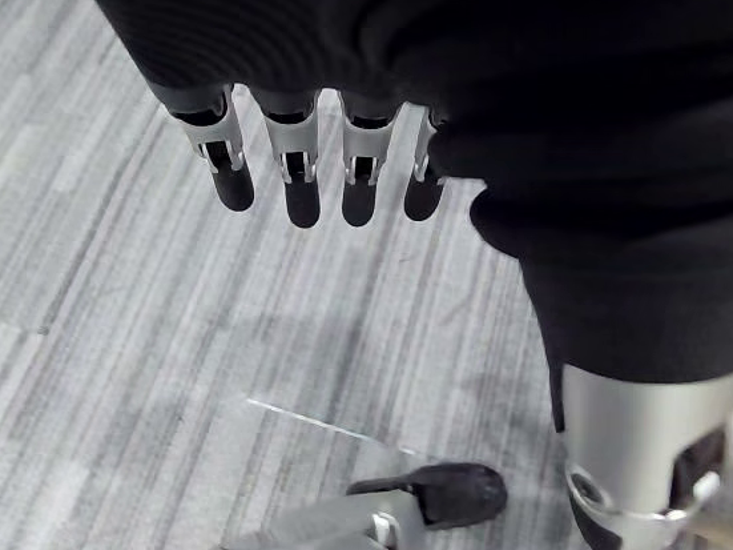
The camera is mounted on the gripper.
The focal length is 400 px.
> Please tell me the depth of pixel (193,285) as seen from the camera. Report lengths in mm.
583 millimetres
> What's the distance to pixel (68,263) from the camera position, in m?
0.61 metres
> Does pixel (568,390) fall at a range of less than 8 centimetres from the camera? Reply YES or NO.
NO
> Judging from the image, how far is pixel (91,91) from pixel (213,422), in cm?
62 centimetres
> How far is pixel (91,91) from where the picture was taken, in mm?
720 millimetres
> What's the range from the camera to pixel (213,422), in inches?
20 inches
